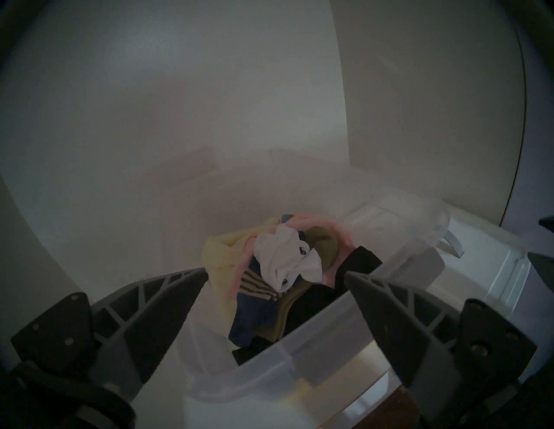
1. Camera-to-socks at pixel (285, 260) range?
I'd say 30.0 centimeters.
